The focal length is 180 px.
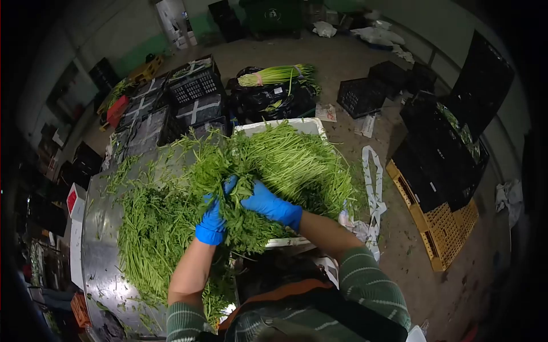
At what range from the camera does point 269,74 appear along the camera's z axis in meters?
1.20

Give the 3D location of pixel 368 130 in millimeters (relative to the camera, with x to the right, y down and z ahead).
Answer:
(1056, -464, 1596)

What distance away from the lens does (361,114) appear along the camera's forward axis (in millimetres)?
1683

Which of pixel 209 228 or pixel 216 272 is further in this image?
pixel 216 272

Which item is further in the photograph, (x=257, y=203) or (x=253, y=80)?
(x=253, y=80)

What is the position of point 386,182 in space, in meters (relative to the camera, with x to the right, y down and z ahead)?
(1.099, 0.076, 1.359)

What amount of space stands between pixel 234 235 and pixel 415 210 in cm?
154.8

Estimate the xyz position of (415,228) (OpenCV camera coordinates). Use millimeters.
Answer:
(1352, 502, 1129)

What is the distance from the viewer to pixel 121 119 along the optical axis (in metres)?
1.13

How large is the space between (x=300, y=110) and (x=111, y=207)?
4.821ft

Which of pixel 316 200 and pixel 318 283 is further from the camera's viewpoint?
pixel 316 200

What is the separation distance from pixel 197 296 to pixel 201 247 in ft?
0.37

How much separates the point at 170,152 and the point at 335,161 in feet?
2.38

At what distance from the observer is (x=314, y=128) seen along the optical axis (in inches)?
31.77

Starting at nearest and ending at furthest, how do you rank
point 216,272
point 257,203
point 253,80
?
1. point 257,203
2. point 216,272
3. point 253,80

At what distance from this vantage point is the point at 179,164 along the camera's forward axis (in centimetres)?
68.5

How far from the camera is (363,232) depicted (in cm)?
115.8

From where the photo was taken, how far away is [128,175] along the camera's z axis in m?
0.71

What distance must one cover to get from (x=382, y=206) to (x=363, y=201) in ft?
0.57

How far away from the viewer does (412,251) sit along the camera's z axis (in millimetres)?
1009

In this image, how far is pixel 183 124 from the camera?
1.33 m

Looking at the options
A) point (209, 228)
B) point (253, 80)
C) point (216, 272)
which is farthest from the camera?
point (253, 80)

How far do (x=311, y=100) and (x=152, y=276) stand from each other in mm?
1550
